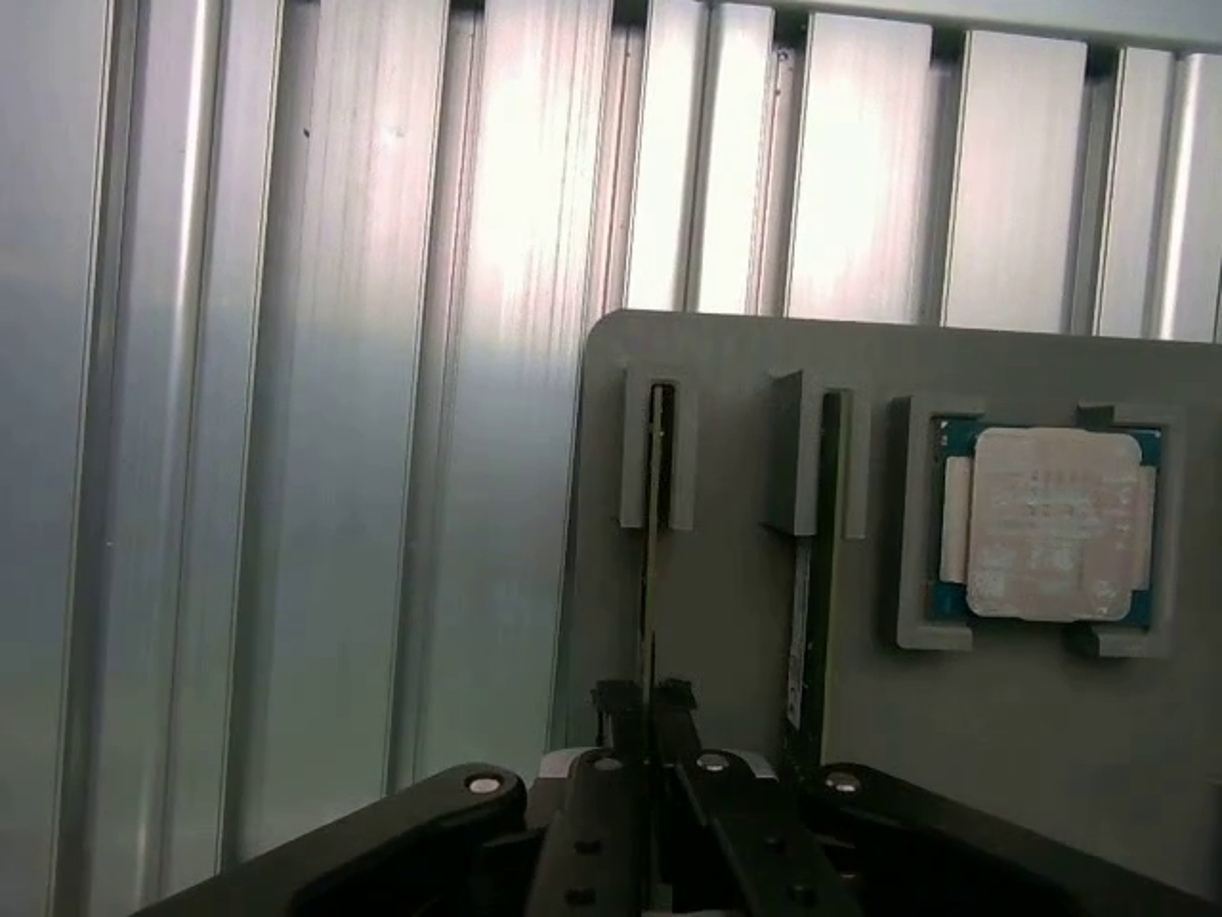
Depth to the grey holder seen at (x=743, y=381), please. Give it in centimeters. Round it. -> 17
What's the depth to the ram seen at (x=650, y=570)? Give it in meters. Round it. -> 0.15
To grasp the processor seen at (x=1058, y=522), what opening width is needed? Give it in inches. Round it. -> 2
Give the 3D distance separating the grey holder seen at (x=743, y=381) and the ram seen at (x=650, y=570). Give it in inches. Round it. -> 2
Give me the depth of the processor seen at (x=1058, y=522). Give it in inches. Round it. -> 6
